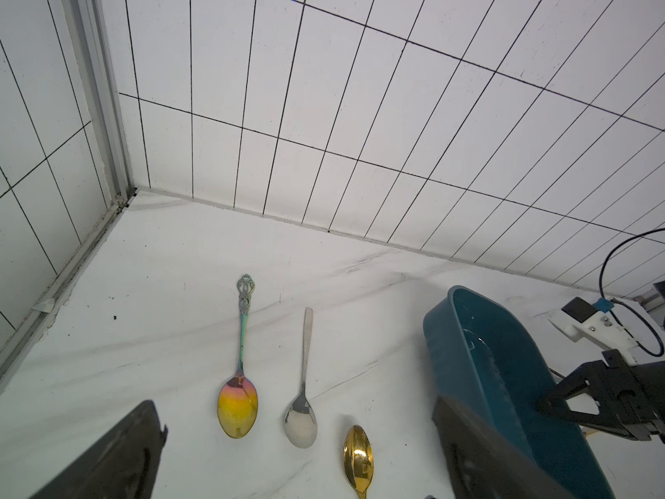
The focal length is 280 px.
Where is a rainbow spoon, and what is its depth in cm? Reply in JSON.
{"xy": [237, 406], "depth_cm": 27.9}
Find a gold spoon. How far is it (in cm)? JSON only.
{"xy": [359, 465], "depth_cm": 28.5}
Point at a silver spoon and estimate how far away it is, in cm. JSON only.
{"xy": [301, 420], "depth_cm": 30.3}
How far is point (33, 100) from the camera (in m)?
0.318
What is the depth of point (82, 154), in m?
0.401
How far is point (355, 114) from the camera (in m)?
0.412
